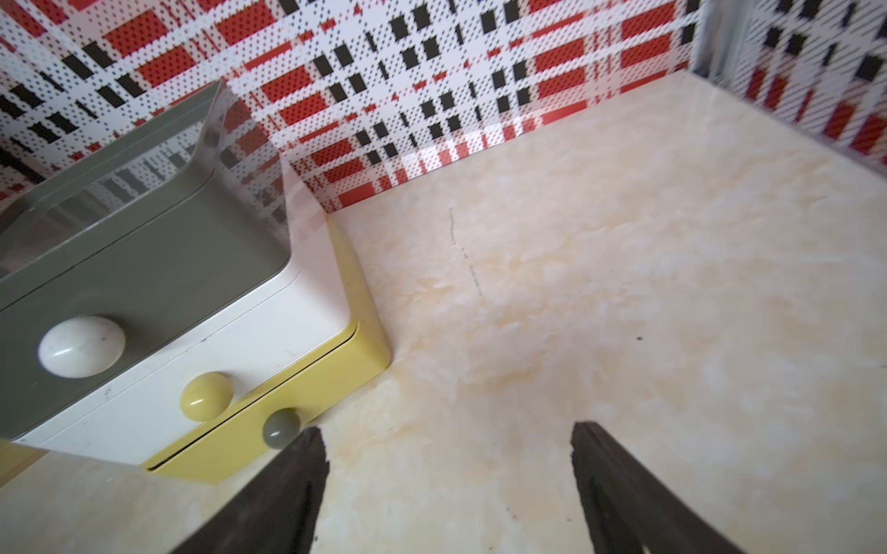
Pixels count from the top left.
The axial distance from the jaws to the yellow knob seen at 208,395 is 85 mm.
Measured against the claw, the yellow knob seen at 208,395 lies left.
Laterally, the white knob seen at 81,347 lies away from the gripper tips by 181 mm left.
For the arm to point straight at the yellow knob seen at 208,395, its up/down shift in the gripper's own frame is 71 mm down.
